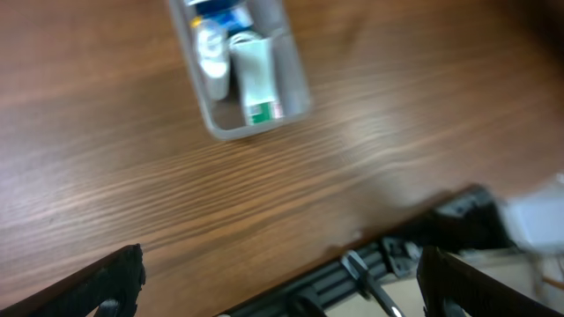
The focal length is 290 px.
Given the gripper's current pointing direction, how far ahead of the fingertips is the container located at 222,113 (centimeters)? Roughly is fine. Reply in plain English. Counting only the direction the gripper points, the container located at 222,113 is ahead of the jaw tips by 34 centimeters.
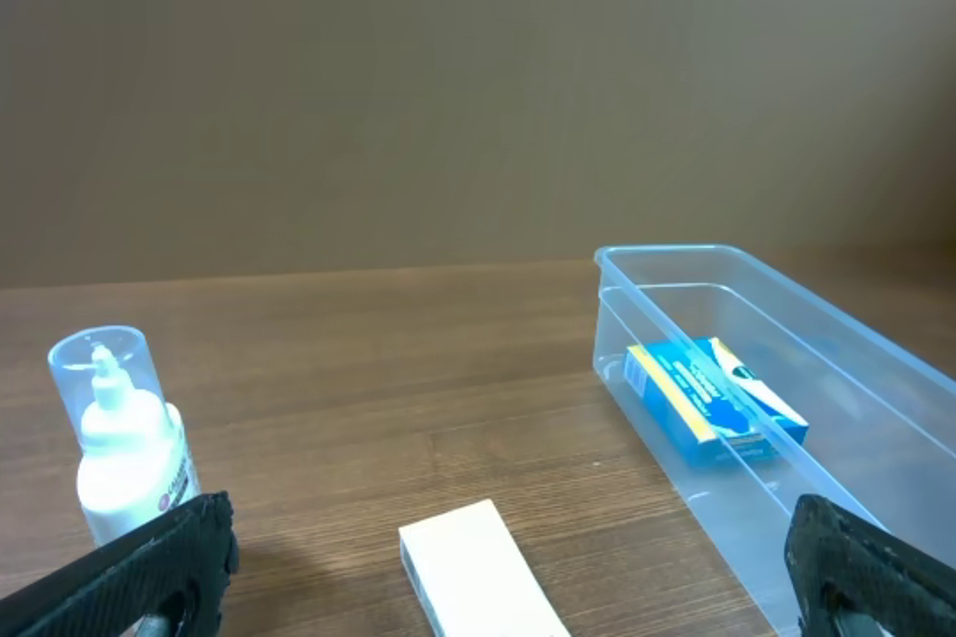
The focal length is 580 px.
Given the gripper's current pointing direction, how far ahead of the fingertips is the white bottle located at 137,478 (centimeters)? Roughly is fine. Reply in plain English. Counting only the direction the gripper points, the white bottle located at 137,478 is ahead of the jaw tips by 9 centimeters.
